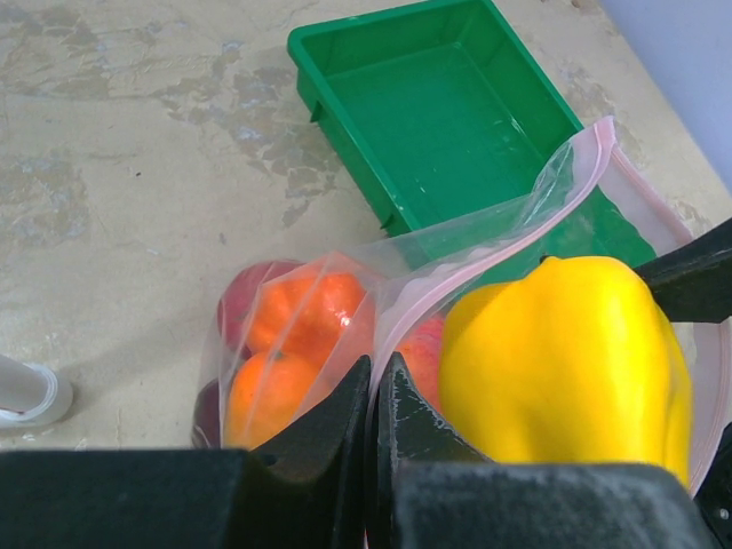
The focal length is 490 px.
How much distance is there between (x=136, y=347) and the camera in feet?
1.219

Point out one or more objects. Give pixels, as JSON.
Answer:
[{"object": "pink zipper", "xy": [420, 295]}, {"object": "zip-top bag", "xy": [294, 287]}]

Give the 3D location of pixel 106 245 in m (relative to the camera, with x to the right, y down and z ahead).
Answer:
(-0.197, -0.022, 0.392)

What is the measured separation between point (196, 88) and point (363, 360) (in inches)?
16.24

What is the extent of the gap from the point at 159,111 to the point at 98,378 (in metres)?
0.231

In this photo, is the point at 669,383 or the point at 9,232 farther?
the point at 9,232

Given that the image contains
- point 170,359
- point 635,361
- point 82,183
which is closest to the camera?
point 635,361

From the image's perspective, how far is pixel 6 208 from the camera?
1.258 feet

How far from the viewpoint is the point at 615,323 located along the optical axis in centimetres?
11.7

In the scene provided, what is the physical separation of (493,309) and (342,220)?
0.322 m

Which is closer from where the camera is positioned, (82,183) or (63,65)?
(82,183)

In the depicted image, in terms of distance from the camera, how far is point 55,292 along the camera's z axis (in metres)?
0.371

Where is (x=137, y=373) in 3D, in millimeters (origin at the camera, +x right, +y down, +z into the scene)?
(-162, 71, 365)

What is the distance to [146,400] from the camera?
360 millimetres

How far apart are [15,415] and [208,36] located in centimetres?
36.8

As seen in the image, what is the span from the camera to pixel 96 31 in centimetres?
45.7

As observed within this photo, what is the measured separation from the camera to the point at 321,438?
0.270 ft

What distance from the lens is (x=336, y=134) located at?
44.7 centimetres
